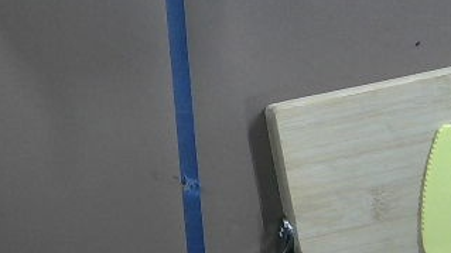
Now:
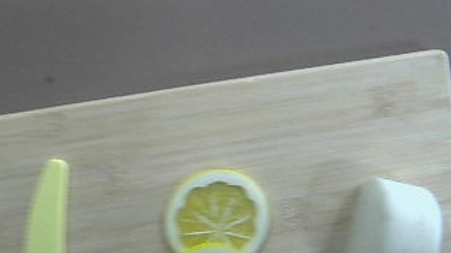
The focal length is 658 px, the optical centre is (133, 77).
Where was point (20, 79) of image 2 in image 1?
[391, 43]
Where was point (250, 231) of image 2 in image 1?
out of view
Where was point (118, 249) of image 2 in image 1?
out of view
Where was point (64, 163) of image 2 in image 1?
out of view
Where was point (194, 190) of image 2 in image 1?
out of view
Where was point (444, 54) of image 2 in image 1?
out of view
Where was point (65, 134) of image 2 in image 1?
out of view
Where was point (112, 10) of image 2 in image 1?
out of view
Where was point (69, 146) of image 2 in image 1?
out of view
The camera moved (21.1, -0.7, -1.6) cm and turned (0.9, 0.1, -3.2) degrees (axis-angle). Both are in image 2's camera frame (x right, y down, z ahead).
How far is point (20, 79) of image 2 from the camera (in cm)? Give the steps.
In image 1: (391, 43)
Lens distortion: small
Corrected for the turn = (391, 43) rotated by (-0.9, -0.1, 3.2) degrees = (391, 68)
Shift in x = 391 - 20 = 371 px
Pixels from centre = 391 - 133 = 258 px
Depth = (focal length * move right - pixels from centre * move ahead) / shift = (658 * 21.1 - 258 * (-1.6)) / 371 = (13883.8 - (-412.8)) / 371 = 14296.6 / 371 = 38.5 cm
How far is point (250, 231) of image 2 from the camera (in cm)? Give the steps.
In image 1: out of view, so can't triangulate
Depth by eye: about 37.5 cm
